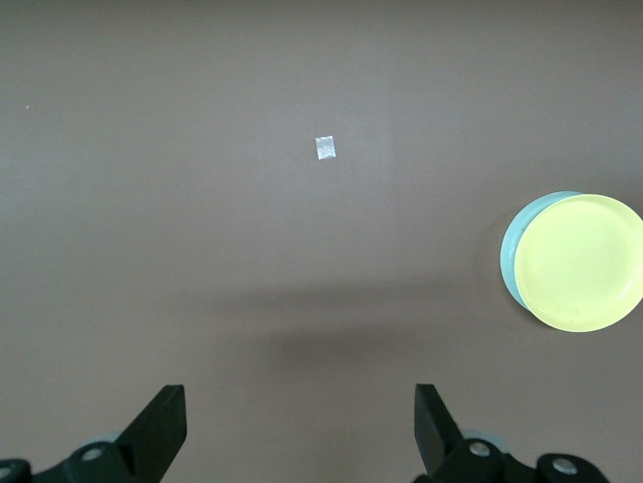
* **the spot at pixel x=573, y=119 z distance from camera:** 52 centimeters
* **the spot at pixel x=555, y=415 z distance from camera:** 57 centimeters
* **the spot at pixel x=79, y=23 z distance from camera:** 52 centimeters
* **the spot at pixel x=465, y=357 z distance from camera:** 56 centimeters
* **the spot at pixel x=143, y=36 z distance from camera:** 52 centimeters
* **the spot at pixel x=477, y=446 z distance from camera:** 10 centimeters
